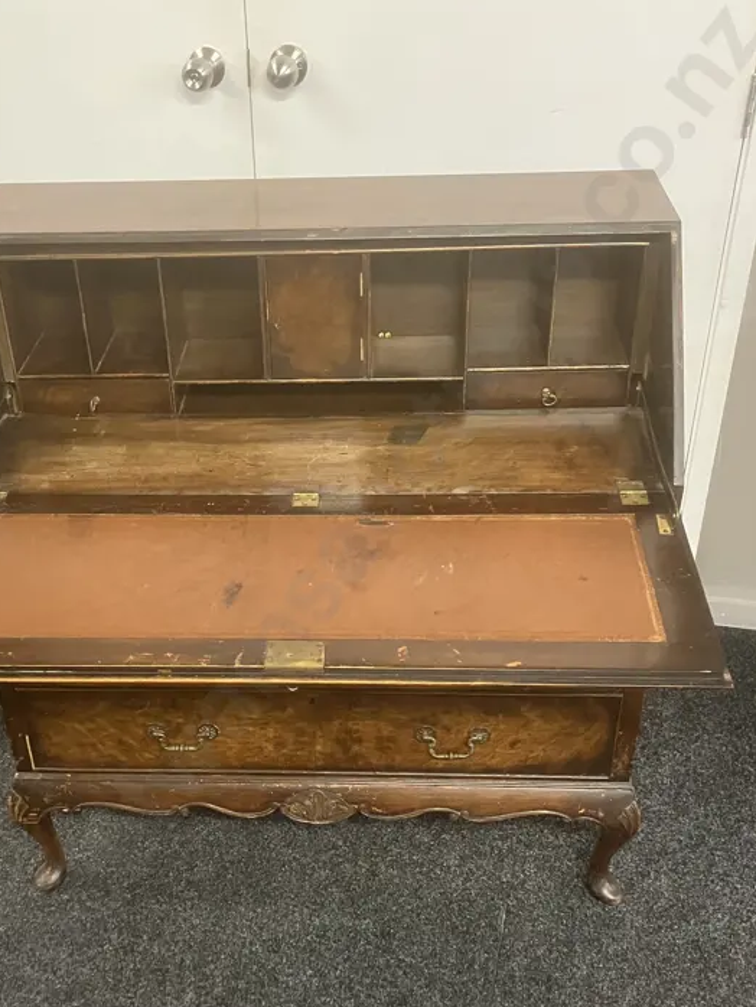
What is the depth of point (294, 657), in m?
1.25
